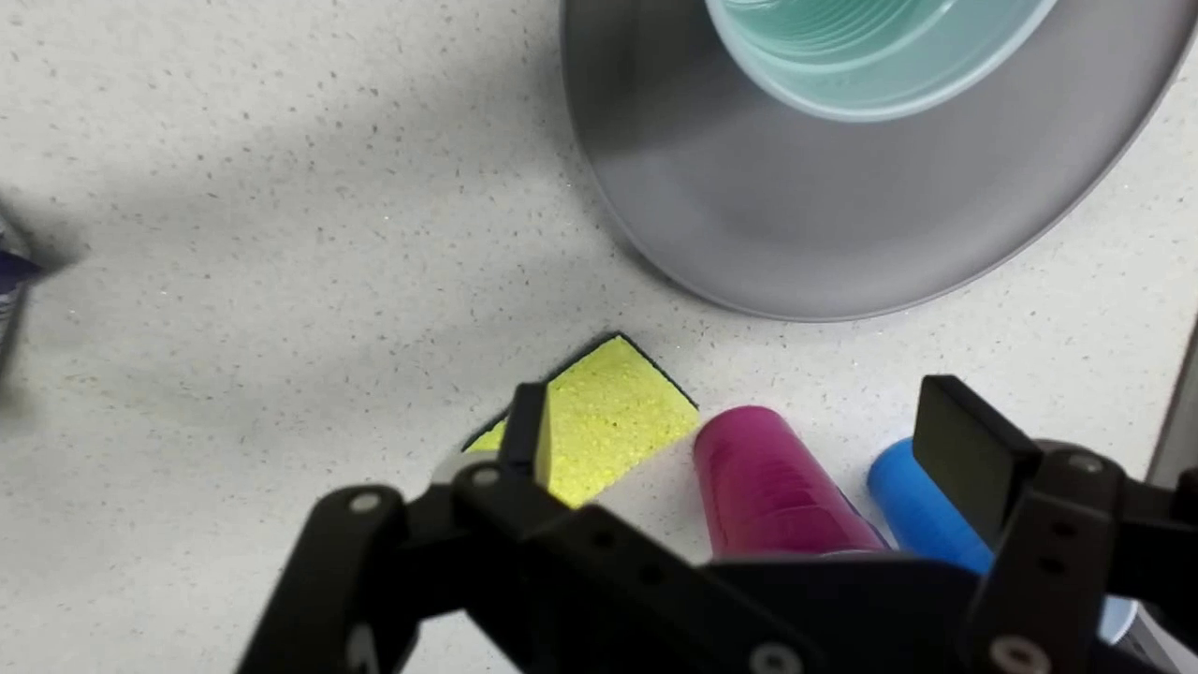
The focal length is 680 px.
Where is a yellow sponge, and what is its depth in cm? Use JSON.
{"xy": [621, 413], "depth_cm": 34.7}
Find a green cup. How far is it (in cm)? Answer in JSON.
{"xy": [858, 59], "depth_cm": 20.0}
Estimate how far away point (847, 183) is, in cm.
31.3
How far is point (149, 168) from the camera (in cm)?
27.2
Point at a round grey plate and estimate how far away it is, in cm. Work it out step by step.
Position in the image: (812, 218)
Endpoints: (591, 160), (1114, 160)
Apparent size = 1114 − 591 = 523 px
Actual size ≈ 24.1 cm
Depth = focal length × actual size ÷ apparent size = 680 × 24.1 ÷ 523 = 31.3 cm
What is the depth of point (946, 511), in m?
0.364
